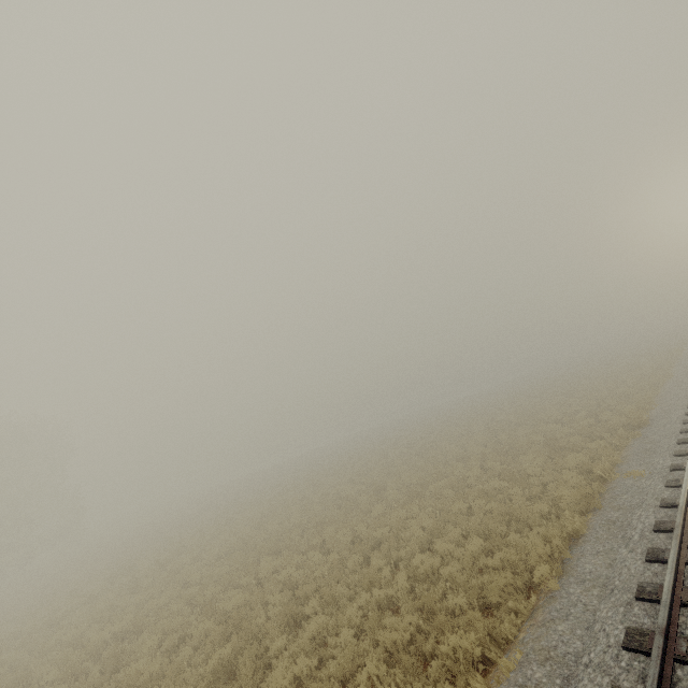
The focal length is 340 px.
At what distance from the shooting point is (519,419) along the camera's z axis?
22750 mm

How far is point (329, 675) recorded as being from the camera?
6.85m

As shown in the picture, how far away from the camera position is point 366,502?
54.0ft

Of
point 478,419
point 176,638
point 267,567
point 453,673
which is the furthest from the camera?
point 478,419

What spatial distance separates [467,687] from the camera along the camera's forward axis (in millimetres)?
5480

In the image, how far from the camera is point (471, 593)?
7.50 m

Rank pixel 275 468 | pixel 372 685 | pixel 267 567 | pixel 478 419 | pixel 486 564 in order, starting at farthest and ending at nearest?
pixel 275 468
pixel 478 419
pixel 267 567
pixel 486 564
pixel 372 685

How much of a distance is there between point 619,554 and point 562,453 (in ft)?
28.1

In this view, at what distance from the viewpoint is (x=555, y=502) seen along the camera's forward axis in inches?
401

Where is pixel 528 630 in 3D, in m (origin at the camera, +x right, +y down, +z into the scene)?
(3.21, 4.98, 5.98)

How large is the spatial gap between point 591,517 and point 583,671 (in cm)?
502

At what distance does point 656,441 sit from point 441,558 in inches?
341

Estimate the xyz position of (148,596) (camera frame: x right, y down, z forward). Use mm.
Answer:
(-8455, 10923, 14906)

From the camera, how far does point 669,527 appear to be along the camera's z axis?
267 inches

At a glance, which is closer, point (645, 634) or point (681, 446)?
point (645, 634)

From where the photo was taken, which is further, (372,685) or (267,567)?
(267,567)

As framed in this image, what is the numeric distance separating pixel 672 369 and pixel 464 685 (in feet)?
88.5

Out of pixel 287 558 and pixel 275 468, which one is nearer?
pixel 287 558

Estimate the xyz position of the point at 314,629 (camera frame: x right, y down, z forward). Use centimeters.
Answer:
(-69, 670, 807)

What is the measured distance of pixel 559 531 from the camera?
7.98 m
